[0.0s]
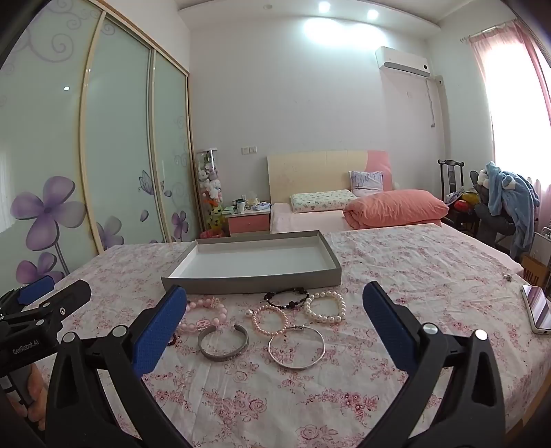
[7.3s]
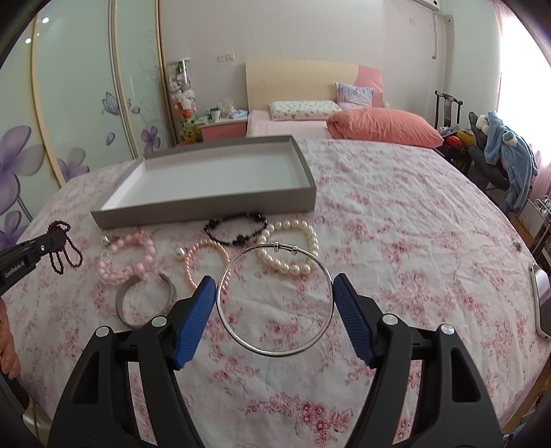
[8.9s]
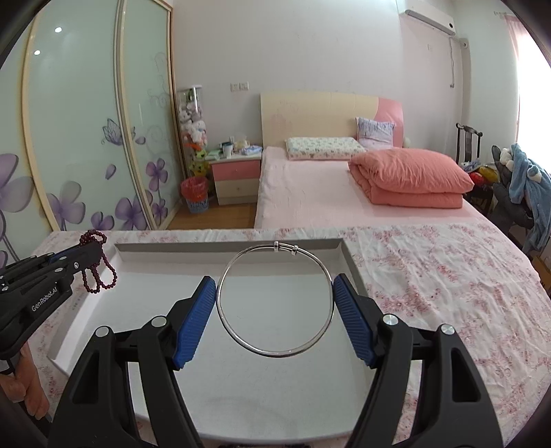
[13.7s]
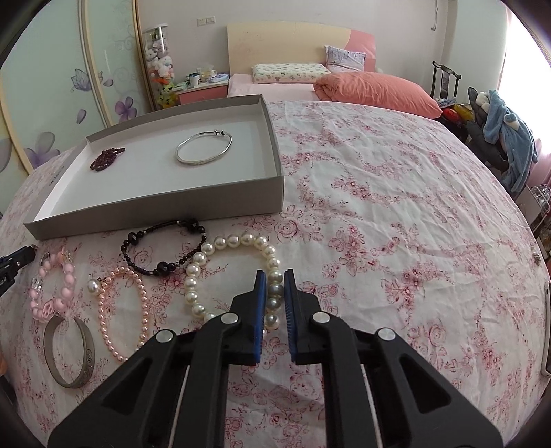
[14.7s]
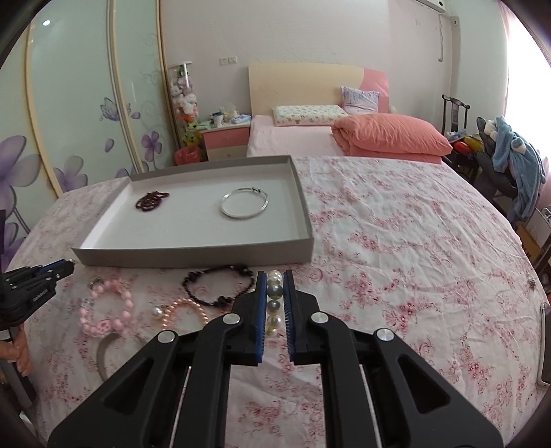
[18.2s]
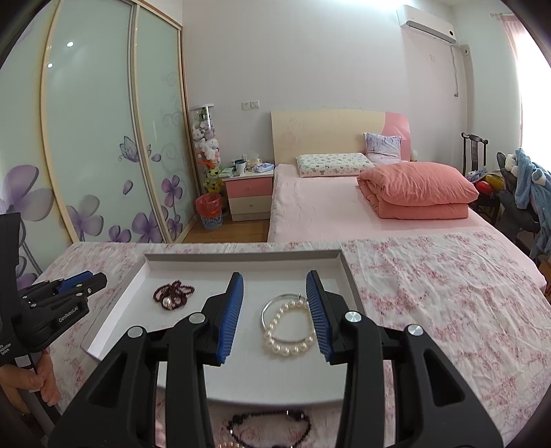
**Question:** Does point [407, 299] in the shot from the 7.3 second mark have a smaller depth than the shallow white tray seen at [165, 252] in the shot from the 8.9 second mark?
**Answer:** yes

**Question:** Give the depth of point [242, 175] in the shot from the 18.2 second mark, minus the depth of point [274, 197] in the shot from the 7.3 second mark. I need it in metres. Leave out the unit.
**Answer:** 1.66

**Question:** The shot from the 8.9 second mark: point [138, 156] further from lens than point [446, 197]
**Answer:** yes

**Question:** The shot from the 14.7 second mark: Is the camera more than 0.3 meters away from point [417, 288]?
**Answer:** no

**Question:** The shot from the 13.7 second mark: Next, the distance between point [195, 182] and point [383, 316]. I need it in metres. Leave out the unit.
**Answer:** 0.19

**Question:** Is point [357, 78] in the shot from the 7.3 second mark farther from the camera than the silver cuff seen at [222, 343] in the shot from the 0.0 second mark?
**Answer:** yes

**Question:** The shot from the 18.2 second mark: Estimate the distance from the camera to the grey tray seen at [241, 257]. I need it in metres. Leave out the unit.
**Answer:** 0.31

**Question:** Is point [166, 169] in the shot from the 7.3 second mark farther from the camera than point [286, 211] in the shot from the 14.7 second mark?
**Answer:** yes

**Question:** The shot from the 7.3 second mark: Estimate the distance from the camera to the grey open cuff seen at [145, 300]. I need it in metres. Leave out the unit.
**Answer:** 0.17

